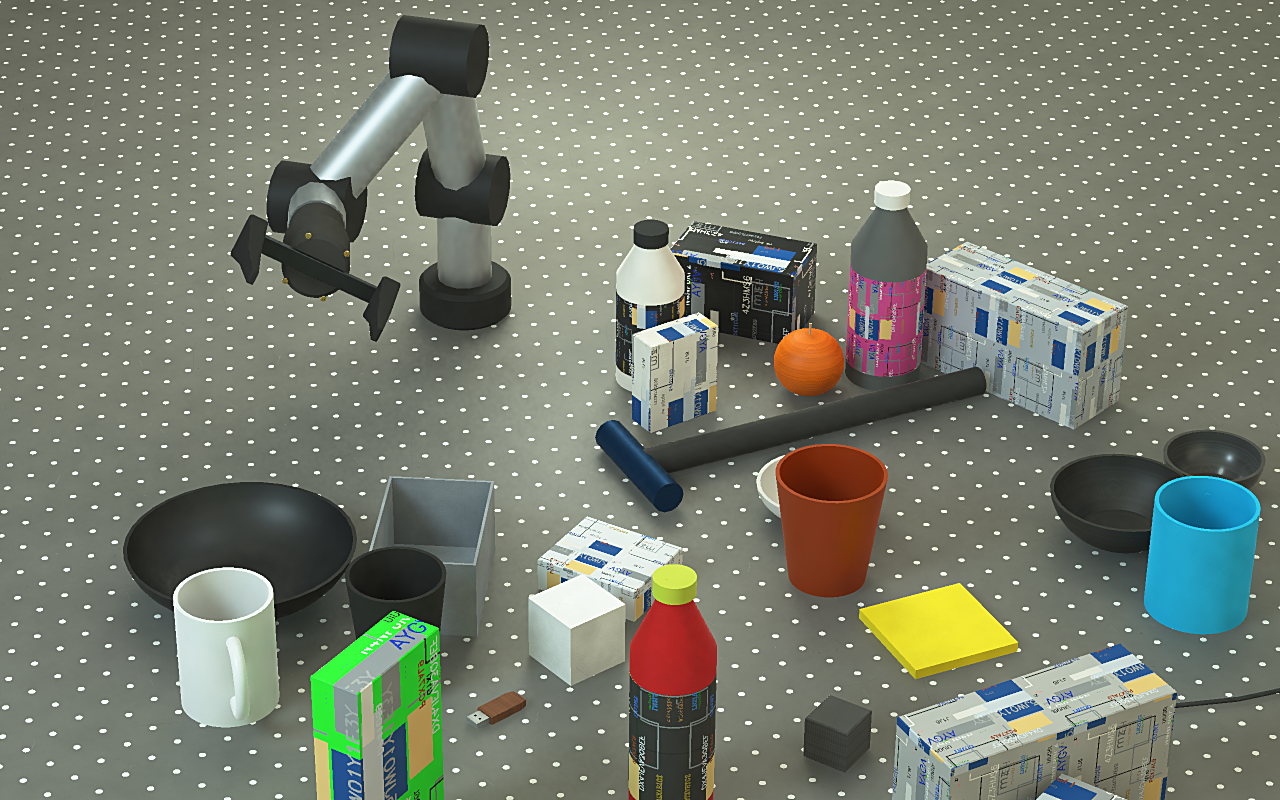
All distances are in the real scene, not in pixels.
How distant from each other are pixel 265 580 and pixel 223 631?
2.39 inches

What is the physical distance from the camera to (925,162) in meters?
3.10

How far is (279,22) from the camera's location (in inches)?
133.03

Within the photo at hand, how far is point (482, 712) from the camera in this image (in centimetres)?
229.4

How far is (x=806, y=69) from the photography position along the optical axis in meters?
3.29

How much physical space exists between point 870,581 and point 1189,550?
0.25 metres

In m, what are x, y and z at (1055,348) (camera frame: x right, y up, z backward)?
(0.349, 0.043, -2.637)

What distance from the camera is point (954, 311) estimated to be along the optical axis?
270.2 cm

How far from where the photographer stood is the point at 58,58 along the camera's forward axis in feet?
10.81

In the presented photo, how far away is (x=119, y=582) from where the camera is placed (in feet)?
8.03

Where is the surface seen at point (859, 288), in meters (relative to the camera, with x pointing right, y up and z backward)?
(0.187, 0.095, -2.673)

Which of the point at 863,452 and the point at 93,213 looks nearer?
the point at 863,452

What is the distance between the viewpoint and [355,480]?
257.9 centimetres

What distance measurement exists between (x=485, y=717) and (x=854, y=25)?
51.70 inches

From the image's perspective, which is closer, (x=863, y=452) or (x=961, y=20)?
(x=863, y=452)

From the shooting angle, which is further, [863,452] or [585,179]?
[585,179]

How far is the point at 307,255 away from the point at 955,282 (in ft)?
1.85
